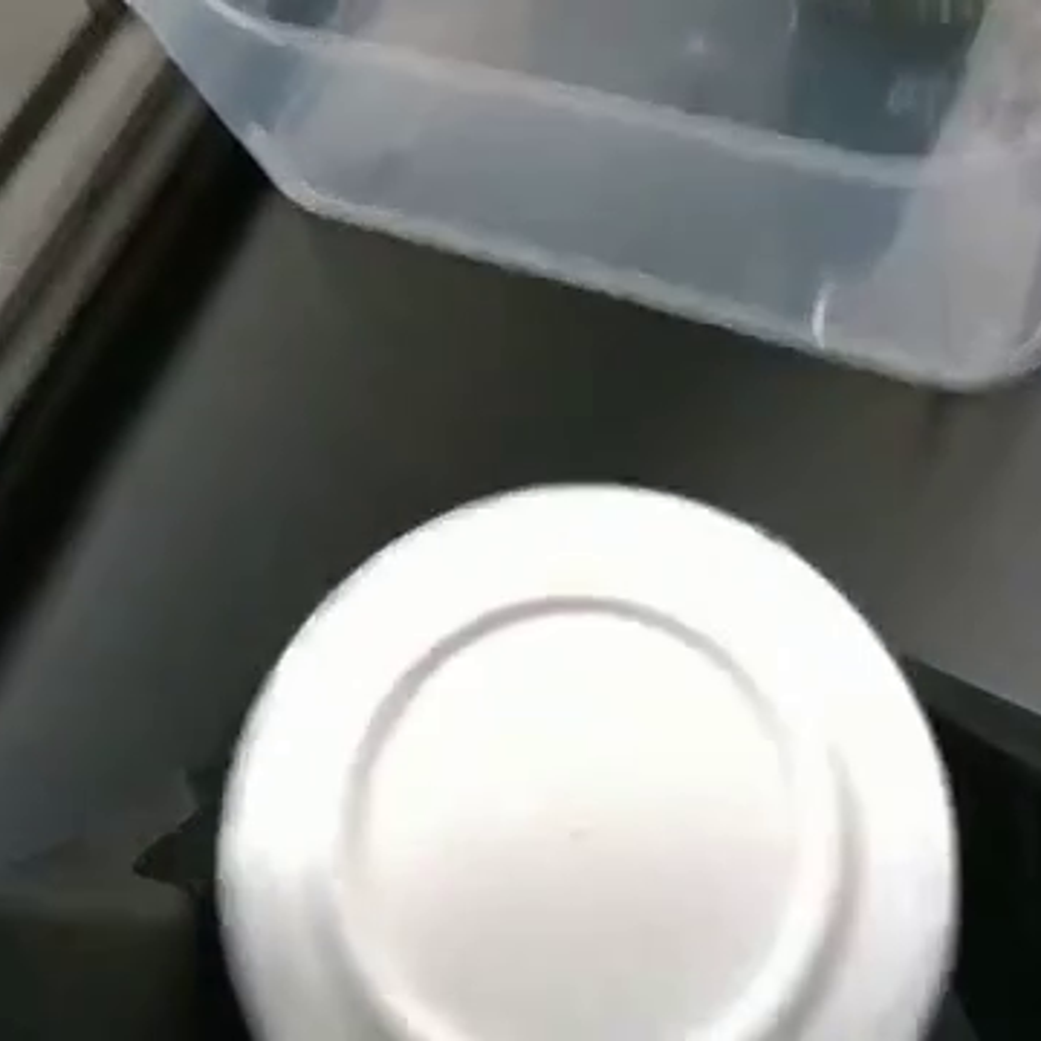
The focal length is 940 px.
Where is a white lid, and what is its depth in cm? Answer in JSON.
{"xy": [588, 834], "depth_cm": 5.9}
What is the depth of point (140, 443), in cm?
19.6
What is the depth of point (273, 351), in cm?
19.9
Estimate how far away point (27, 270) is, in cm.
19.2
